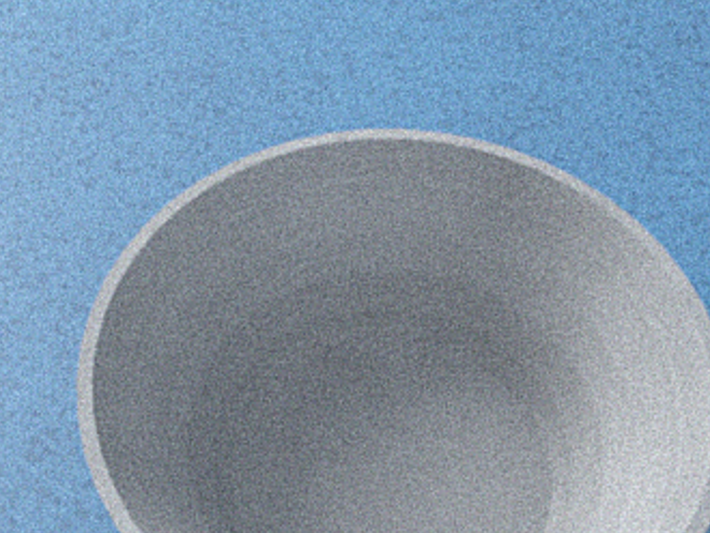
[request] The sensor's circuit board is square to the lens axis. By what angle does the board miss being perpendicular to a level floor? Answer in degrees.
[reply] 52°
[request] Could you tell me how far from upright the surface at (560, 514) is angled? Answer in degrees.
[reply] 32°
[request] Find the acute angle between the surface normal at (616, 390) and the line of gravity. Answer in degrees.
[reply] 59°
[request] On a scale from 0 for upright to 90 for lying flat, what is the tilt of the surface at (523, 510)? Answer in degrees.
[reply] 90°
